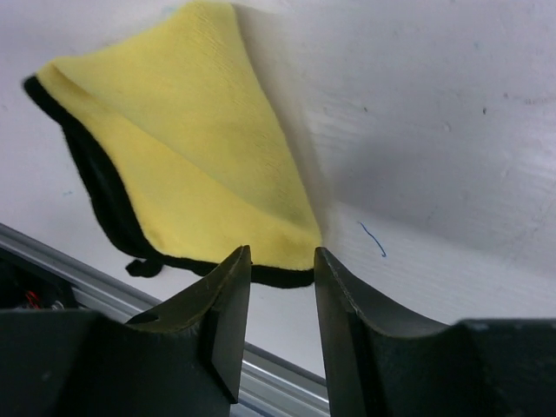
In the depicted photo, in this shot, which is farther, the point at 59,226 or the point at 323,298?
the point at 59,226

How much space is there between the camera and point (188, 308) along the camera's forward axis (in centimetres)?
8.1

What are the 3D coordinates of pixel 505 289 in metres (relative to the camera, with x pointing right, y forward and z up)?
(0.104, 0.159, -0.036)

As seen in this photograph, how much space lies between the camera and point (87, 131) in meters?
0.202

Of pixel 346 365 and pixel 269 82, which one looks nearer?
pixel 346 365

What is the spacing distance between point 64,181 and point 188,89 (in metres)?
0.197

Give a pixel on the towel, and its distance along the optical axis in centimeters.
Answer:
(200, 148), 16.4 centimeters

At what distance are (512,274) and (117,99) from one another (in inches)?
8.00

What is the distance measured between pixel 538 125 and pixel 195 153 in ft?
0.471

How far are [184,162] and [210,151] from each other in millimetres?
30

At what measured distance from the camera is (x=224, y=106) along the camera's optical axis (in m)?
0.148

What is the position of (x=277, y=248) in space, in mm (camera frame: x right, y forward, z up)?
(-4, 190, -19)

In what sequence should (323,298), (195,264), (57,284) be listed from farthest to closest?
(57,284) → (195,264) → (323,298)

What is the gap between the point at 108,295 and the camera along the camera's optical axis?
0.339 meters

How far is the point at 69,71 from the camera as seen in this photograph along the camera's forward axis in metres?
0.170

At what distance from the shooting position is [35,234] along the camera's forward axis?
0.356m

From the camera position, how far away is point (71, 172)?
27.2 cm

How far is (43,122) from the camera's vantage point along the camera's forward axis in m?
0.257
